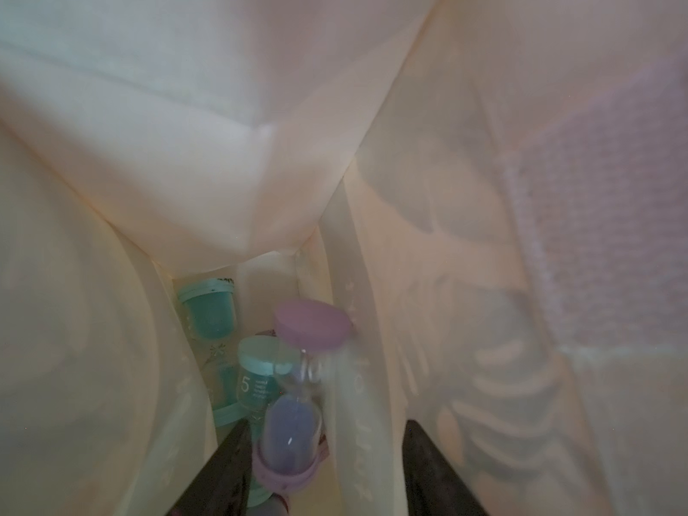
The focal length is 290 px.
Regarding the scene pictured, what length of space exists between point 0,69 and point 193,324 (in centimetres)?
18.8

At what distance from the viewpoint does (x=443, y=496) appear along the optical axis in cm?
6.4

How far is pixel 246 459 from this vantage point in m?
0.081

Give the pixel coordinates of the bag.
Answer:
(241,133)

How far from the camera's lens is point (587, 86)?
46 mm

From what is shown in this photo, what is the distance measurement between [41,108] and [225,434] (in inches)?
7.84

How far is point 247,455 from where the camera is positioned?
0.270ft

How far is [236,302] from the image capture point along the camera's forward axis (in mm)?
243

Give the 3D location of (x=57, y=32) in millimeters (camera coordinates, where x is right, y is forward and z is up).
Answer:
(-46, 45, 34)

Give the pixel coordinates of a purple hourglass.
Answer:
[299,402]

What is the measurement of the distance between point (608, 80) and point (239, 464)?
107 mm

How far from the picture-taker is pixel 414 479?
0.261 feet

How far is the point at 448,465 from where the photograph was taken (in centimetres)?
7.3

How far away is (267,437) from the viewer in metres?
0.147

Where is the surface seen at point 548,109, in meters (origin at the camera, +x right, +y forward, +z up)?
(0.034, 0.051, 0.023)
